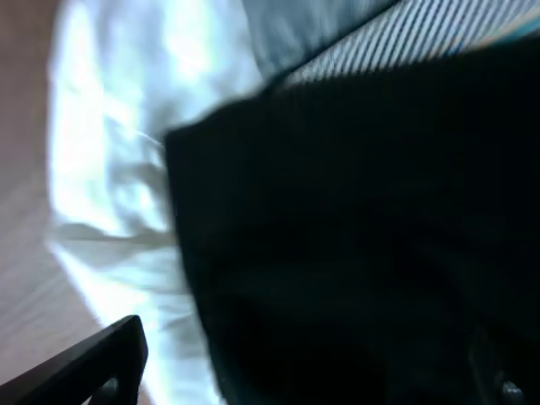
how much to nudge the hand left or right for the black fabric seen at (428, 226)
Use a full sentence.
The left/right gap between the gripper fingers and the black fabric seen at (428, 226) measures 33 mm right.
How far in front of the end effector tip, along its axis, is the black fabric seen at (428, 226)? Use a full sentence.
The forward offset of the black fabric seen at (428, 226) from the gripper's fingertips along the approach axis is 24 mm.
